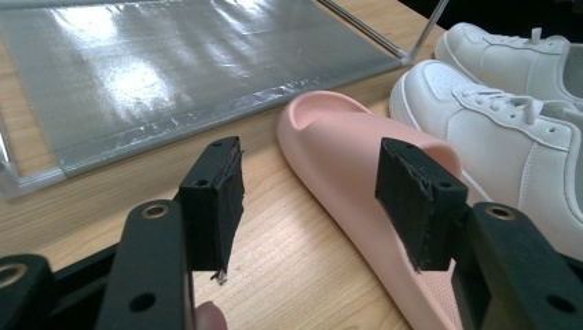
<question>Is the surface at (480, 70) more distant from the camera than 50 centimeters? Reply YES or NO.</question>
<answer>NO</answer>
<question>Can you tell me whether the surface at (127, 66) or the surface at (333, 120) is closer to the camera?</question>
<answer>the surface at (333, 120)</answer>
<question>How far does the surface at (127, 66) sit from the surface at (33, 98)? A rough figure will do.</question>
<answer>9 centimeters</answer>
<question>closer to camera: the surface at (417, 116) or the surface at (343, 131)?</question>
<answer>the surface at (343, 131)</answer>
